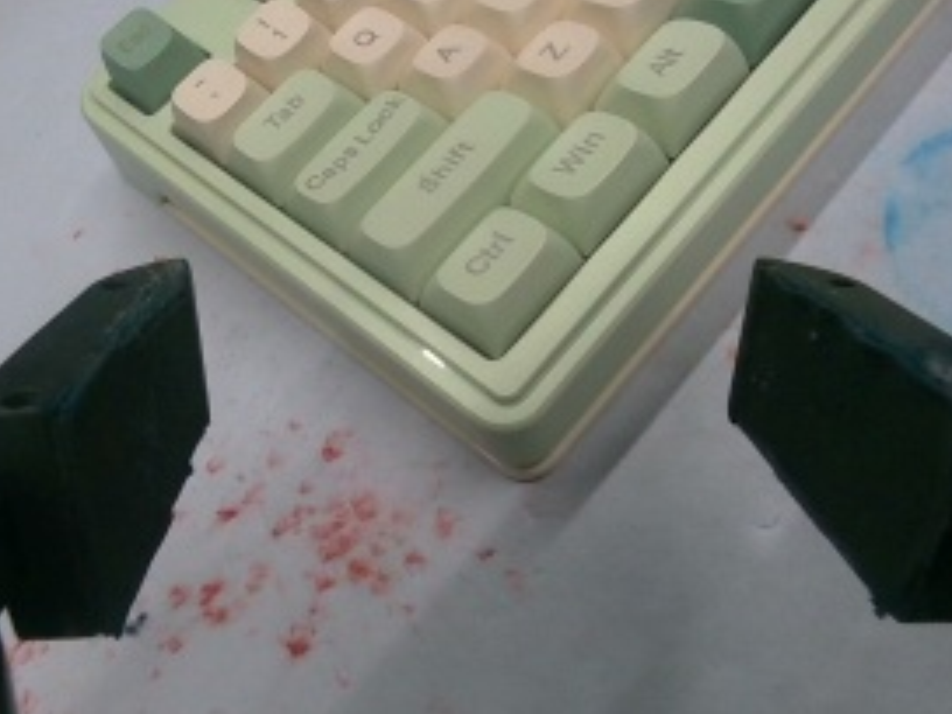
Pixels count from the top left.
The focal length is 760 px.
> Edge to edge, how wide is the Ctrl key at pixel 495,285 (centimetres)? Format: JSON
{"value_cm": 2}
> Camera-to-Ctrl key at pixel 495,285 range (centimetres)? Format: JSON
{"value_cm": 12}
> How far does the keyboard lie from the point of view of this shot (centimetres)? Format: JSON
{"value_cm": 13}
